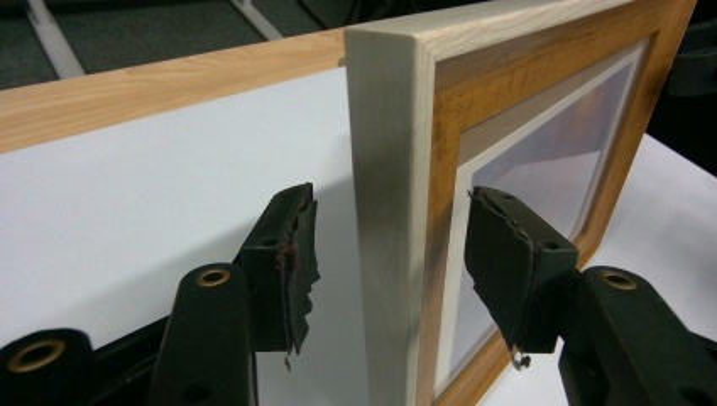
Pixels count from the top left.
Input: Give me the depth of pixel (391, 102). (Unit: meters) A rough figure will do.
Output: Approx. 0.08 meters.
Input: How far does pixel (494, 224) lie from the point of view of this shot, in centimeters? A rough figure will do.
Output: Approx. 9 centimeters.
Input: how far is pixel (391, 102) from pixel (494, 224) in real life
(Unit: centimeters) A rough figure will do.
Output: Approx. 4 centimeters.
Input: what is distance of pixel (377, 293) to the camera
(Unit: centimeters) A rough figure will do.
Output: Approx. 11 centimeters.
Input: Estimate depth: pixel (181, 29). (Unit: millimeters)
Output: Approx. 1476 millimeters.
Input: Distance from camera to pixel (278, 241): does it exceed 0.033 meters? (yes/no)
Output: Yes.
